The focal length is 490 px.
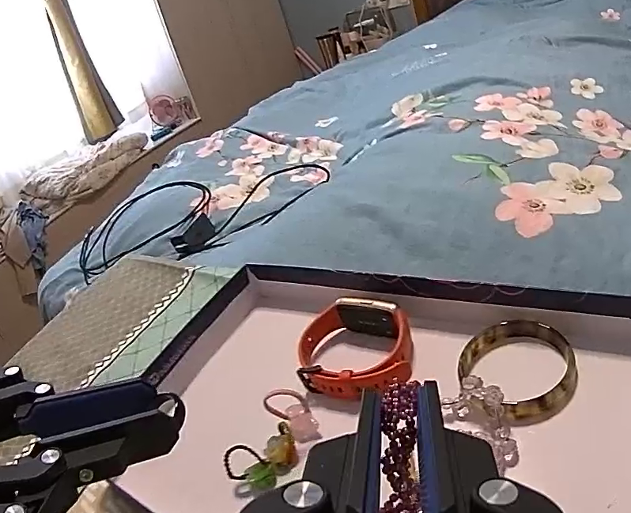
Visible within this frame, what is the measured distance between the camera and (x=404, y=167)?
587 mm

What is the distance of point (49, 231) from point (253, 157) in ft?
4.678

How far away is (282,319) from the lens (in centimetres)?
34.5

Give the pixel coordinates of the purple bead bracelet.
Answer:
(401, 471)

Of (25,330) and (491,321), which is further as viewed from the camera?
(25,330)

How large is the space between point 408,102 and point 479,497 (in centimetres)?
88.5

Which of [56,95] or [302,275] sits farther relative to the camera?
[56,95]

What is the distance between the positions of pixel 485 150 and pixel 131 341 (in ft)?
1.466

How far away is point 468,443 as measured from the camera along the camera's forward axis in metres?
0.092

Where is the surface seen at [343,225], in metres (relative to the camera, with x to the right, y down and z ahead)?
(0.031, -0.035, 0.549)

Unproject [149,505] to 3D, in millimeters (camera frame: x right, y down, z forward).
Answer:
(-99, 138, 240)

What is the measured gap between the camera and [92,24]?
225.3cm

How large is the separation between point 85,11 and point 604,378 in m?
2.827

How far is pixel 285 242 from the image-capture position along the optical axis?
574 millimetres

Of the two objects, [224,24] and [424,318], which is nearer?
[424,318]

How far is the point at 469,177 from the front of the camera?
0.522m

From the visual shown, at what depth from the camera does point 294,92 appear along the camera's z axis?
130.6cm

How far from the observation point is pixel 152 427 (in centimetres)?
16.3
